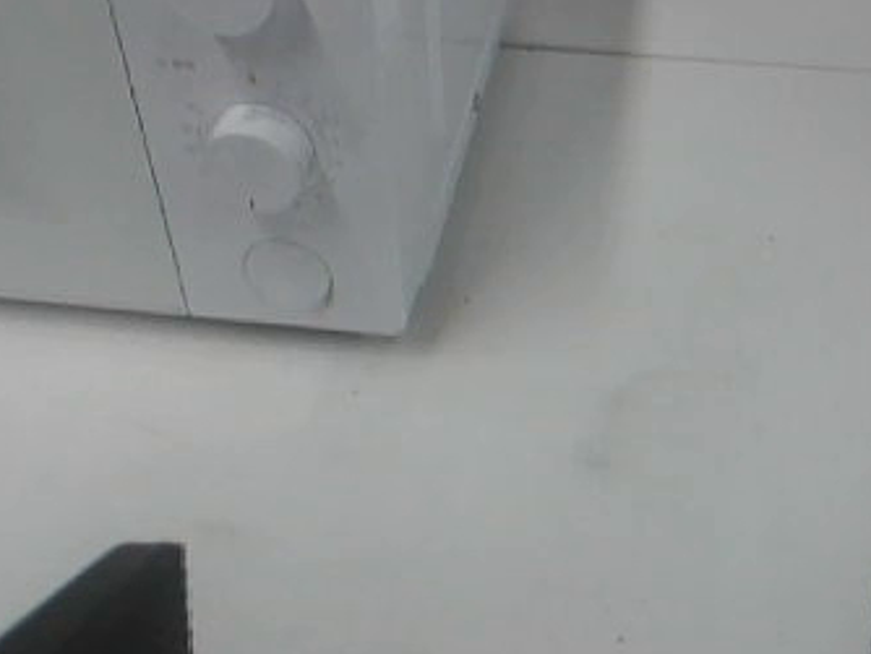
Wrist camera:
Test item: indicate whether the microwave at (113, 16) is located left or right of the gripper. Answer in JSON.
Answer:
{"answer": "left"}
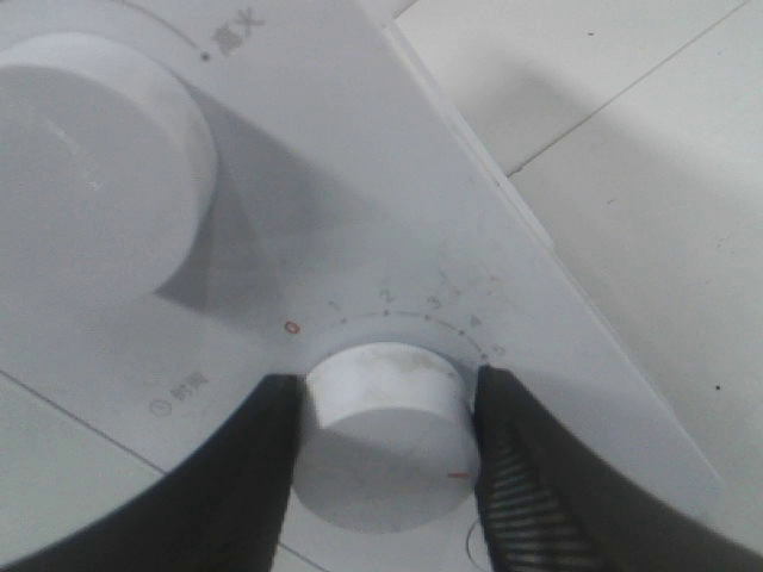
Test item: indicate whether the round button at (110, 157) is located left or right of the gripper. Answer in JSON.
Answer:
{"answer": "left"}
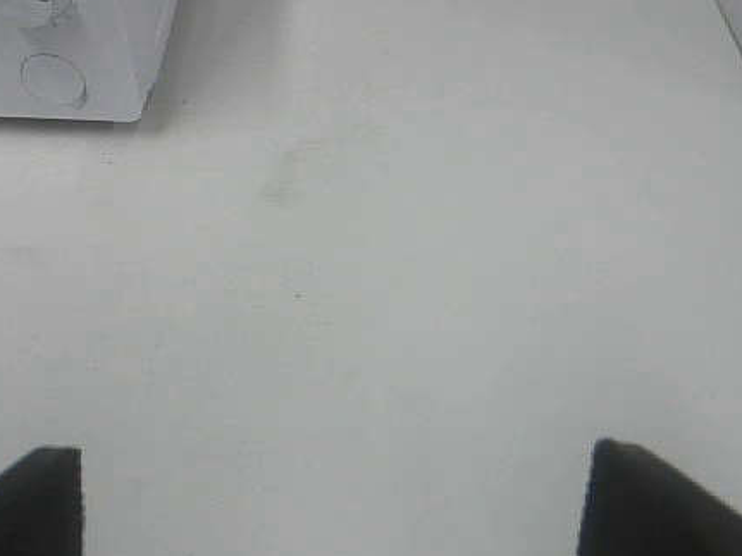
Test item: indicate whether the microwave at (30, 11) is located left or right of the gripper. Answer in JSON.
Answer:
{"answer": "left"}
